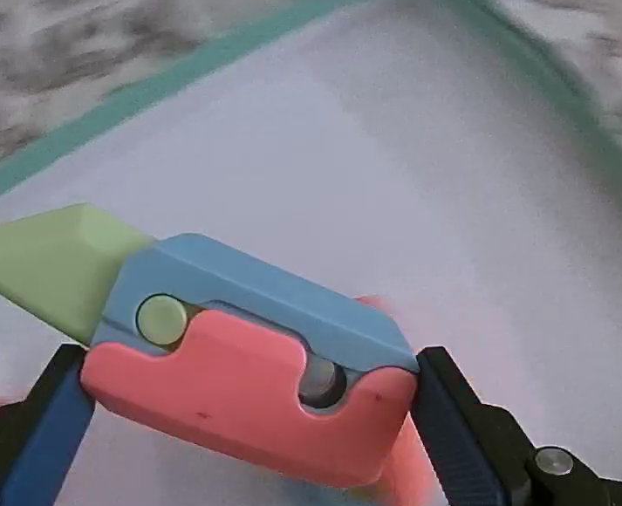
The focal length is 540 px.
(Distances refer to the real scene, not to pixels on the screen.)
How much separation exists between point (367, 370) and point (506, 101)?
0.513 feet

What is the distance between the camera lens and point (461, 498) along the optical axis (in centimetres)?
8.6

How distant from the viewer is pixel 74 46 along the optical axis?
10.16 inches

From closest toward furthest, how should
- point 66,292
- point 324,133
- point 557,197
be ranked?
1. point 66,292
2. point 557,197
3. point 324,133

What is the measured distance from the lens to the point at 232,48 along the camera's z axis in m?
0.21

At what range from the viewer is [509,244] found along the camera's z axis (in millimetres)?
191

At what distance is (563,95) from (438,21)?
7.3cm

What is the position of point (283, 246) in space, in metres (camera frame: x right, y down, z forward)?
(-0.010, -0.002, 0.199)

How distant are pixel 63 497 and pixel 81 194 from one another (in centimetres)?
12.8

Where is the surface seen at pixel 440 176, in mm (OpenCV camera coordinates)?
(51, -29, 204)

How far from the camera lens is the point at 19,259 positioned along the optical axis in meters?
0.10

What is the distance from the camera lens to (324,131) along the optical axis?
21.7cm

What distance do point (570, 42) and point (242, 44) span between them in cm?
15.9

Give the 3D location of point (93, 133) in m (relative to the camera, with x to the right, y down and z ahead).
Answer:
(-0.091, -0.050, 0.208)

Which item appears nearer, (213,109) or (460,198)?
(460,198)

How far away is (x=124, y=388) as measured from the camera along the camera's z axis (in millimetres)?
96

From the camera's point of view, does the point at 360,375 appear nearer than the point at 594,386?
Yes

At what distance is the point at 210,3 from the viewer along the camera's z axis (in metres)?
0.26

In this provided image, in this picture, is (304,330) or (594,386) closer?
(304,330)

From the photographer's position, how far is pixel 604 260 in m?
0.18

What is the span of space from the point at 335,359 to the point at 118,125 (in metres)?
0.16

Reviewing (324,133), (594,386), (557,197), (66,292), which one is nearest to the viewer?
(66,292)

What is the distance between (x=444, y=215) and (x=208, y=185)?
0.09 meters
